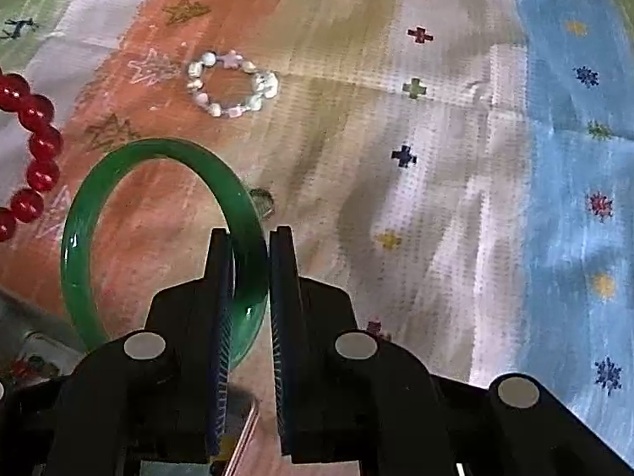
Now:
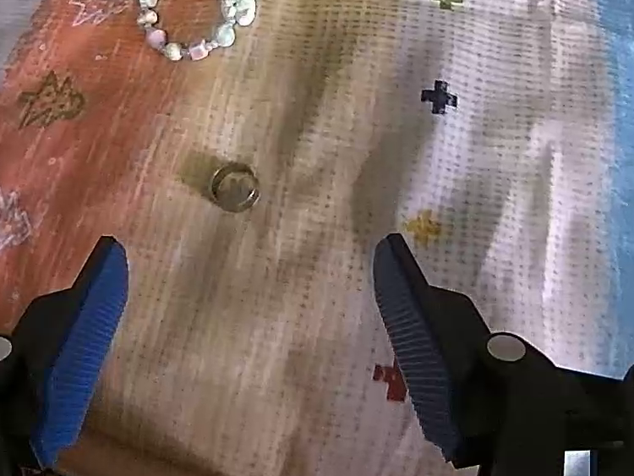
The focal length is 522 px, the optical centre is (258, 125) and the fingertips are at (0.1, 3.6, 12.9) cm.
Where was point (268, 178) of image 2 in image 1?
[280, 202]
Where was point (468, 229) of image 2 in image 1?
[421, 243]
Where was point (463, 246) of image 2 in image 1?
[417, 253]
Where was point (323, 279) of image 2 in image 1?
[317, 272]
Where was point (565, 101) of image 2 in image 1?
[494, 165]
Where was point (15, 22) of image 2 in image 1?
[79, 72]
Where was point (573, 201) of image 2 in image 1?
[497, 231]
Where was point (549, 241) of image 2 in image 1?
[479, 255]
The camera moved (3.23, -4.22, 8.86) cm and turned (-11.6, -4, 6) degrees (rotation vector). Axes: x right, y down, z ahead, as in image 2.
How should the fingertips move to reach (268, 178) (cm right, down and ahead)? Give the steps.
Same point in image 1: (280, 202)
Lens distortion: small
Corrected for the turn = (280, 202) rotated by (11.6, 4, -6) degrees = (319, 91)
Shift in y = 91 - 178 = -87 px
Pixels from centre = 91 - 125 = -34 px
Depth = (focal length × move down - pixels from centre × move ahead) / shift = (522 × (-4.22) - (-34) × 8.86) / (-87) = (-2202.84 - (-301.24)) / (-87) = -1901.6 / (-87) = 21.9 cm
Right of the camera = (x - centre x) × depth / focal length = (268 - 258) × 21.9 / 522 = 0.4 cm
Down from the camera = (y - centre y) × depth / focal length = (178 - 125) × 21.9 / 522 = 2.2 cm
Offset = (right, down, depth) - fingertips = (0.4, 2.2, 21.9) - (0.1, 3.6, 12.9) = (0.3, -1.4, 9.0) cm
If I closed now, would that point be between the fingertips? no
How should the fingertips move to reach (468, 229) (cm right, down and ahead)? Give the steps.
Same point in image 1: (421, 243)
Lens distortion: large, but it has little effect on this depth
Corrected for the turn = (421, 243) rotated by (11.6, 4, -6) degrees = (464, 118)
Shift in y = 118 - 229 = -111 px
Pixels from centre = 118 - 125 = -7 px
Depth = (focal length × move down - pixels from centre × move ahead) / shift = (522 × (-4.22) - (-7) × 8.86) / (-111) = (-2202.84 - (-62.02)) / (-111) = -2140.82 / (-111) = 19.3 cm
Right of the camera ≈ 8.4 cm
Down from the camera ≈ 4.2 cm
Offset = (right, down, depth) - fingertips = (8.4, 4.2, 19.3) - (0.1, 3.6, 12.9) = (8.3, 0.6, 6.4) cm
If I closed now, would that point be between the fingertips? no
